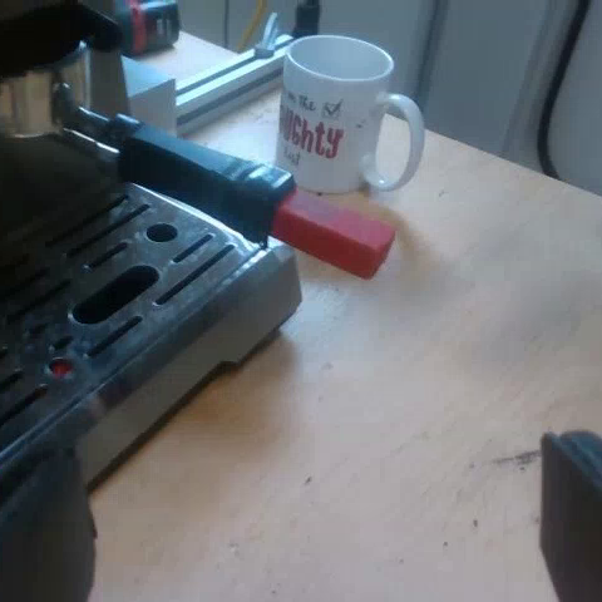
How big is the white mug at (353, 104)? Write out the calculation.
Physical span ≈ 11.7 cm
Endpoints: (346, 191), (359, 40)
Apparent span = √((359 − 346)² + (191 − 40)²) = 152 px
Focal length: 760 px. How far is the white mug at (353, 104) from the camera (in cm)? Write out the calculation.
Distance = focal length × physical span / apparent span = 760 × 11.7 / 152 = 58.5 cm
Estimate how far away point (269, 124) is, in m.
0.670
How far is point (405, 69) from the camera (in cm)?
128.9
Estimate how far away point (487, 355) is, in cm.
47.4
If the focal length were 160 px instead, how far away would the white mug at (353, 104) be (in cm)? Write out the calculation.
Distance = focal length × physical span / apparent span = 160 × 11.7 / 152 = 12.3 cm
